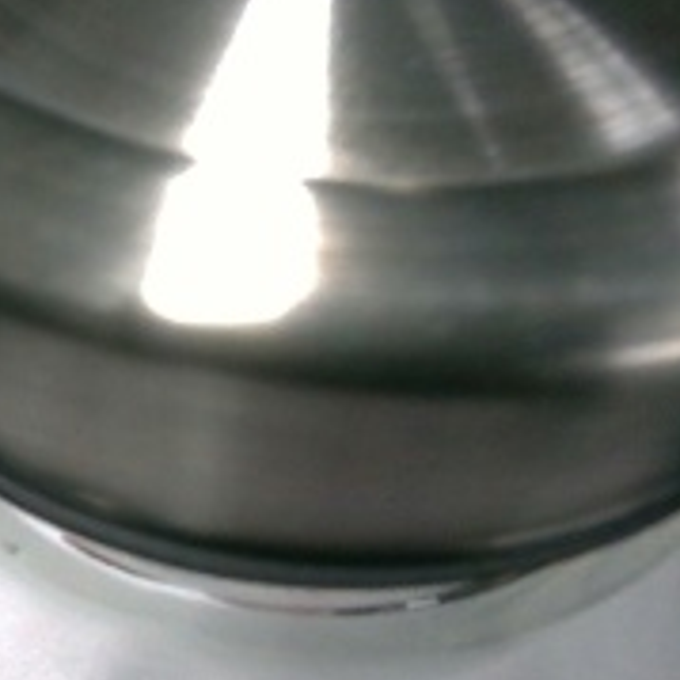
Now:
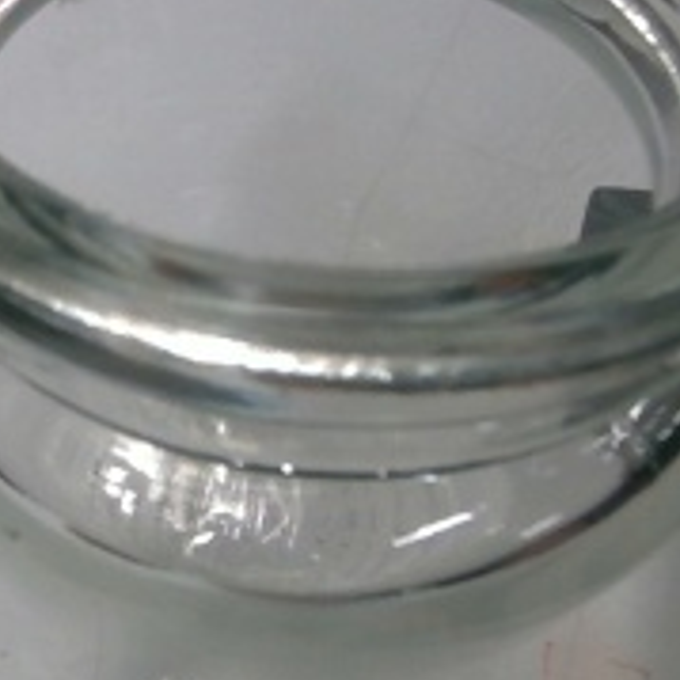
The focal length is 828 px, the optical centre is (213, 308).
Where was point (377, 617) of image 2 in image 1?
moved
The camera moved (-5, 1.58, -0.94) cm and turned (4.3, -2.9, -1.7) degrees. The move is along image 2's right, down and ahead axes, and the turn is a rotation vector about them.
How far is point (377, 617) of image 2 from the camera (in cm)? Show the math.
Match in image 1: it moved, so can't triangulate
Estimated depth: about 7.0 cm
